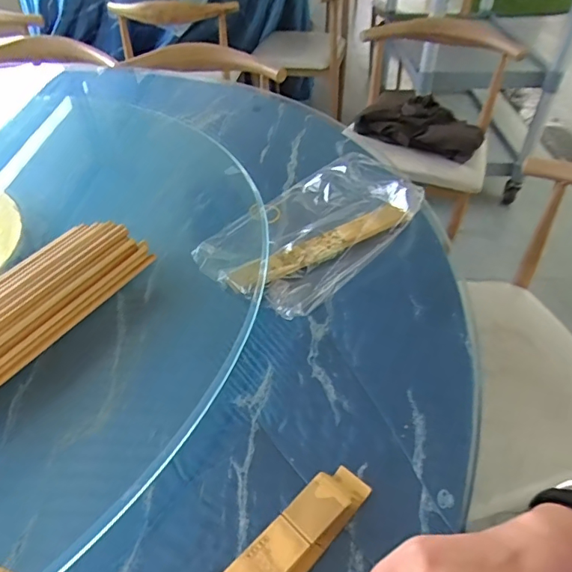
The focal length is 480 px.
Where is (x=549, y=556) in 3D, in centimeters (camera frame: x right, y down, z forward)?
(14.9, 15.3, 27.3)

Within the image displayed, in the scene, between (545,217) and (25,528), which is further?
(545,217)

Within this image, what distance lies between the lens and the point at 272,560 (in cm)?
33.3

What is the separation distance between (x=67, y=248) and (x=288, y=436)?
30.6 centimetres

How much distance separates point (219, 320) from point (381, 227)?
9.68 inches

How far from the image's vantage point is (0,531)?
362 millimetres

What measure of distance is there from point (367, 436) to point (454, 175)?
109.5 cm

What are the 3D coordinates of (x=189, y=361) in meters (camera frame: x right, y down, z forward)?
(-0.097, 0.076, 0.489)

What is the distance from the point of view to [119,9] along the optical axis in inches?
71.84

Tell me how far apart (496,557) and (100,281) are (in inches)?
16.74

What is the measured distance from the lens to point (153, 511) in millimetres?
378

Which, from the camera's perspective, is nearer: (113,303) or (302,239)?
(113,303)

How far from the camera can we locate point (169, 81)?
1.101 meters

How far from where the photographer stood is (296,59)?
2620 mm

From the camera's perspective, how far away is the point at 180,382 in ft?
1.546

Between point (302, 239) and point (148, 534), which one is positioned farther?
point (302, 239)

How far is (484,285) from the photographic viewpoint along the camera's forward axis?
0.998 meters

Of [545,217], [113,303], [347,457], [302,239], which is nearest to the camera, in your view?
[347,457]

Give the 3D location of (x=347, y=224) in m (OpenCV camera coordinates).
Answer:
(0.077, -0.078, 0.611)

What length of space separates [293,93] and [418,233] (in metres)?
2.193

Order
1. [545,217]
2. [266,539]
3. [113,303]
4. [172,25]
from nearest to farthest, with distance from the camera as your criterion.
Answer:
1. [266,539]
2. [113,303]
3. [545,217]
4. [172,25]

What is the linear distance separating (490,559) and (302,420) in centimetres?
19.8

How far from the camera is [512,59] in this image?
1.563 meters
